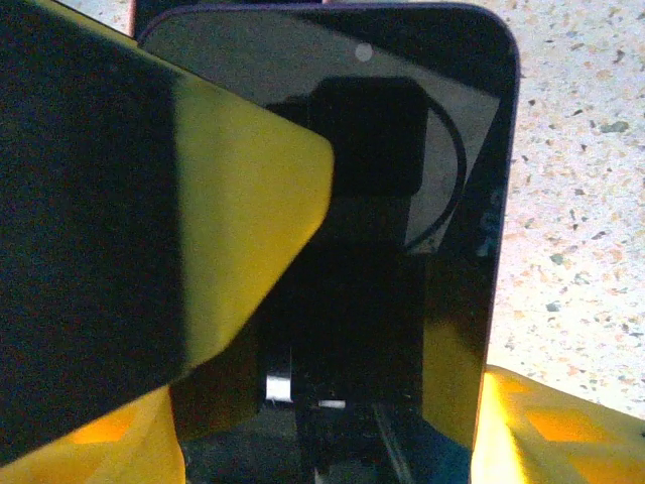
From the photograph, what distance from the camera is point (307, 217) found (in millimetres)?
67

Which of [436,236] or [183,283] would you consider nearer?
[183,283]

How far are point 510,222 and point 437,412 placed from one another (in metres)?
0.077

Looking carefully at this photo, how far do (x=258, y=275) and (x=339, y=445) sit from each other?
0.055 meters

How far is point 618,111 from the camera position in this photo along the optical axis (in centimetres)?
12.1

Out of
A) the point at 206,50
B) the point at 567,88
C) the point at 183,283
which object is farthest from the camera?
the point at 567,88

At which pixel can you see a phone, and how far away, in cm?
(423, 151), 7.2 cm

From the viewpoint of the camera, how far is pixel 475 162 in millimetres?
72

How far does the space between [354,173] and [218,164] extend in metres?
0.035

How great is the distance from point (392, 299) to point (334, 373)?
0.021 meters

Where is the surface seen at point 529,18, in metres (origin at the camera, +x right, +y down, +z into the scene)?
(0.064, -0.071, 0.122)

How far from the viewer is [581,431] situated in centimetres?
6.8

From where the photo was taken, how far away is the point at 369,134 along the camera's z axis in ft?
0.235

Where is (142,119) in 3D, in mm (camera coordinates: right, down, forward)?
(-17, -12, 36)

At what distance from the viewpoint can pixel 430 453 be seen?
8.9cm

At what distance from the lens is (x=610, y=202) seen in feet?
0.414

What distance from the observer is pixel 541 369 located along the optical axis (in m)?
0.141

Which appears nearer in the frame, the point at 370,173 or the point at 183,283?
the point at 183,283
